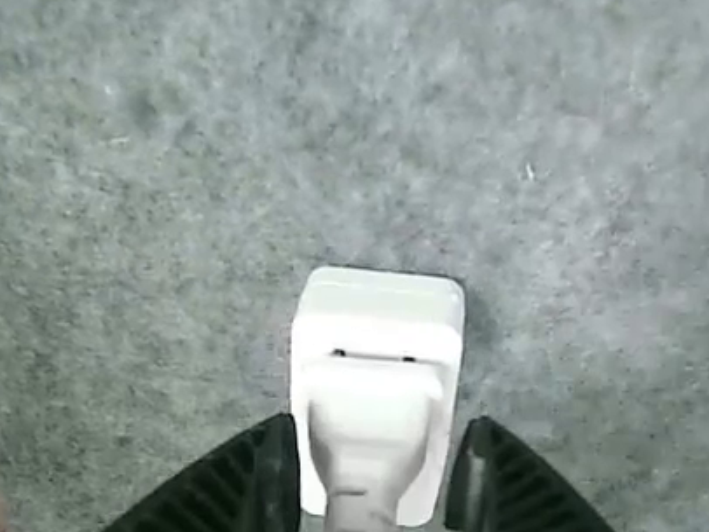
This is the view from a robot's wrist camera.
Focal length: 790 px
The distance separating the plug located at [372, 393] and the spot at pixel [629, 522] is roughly 0.082 m.
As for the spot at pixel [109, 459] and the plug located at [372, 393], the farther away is the spot at pixel [109, 459].
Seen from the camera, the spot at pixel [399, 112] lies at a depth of 0.139 m.
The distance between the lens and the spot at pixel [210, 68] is 0.139 m.
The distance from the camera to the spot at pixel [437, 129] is 0.139 m.
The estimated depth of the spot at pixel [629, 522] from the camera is 0.171 m.
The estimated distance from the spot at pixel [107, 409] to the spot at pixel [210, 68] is 0.079 m.
